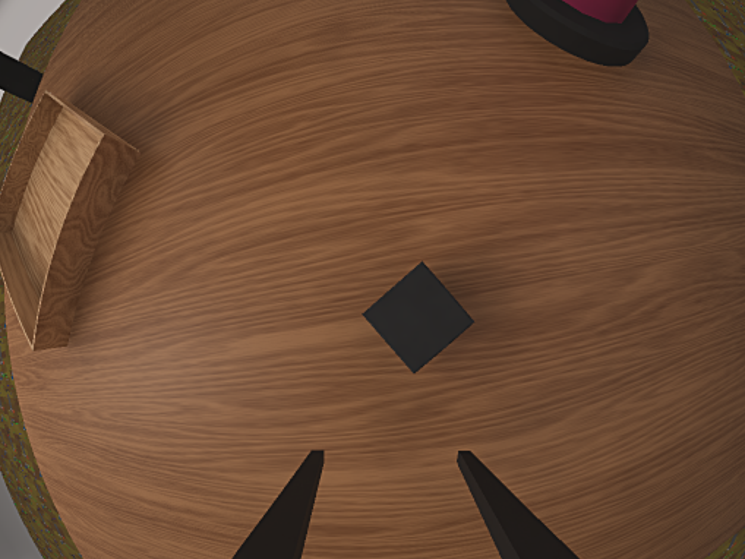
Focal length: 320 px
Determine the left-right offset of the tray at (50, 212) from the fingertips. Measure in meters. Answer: Left 0.258 m
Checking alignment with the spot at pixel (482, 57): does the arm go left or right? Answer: Right
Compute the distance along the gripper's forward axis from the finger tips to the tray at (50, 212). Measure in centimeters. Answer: 5.1 cm
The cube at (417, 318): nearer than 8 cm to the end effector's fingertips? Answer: Yes
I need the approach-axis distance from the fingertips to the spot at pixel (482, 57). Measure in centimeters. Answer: 1.6 cm
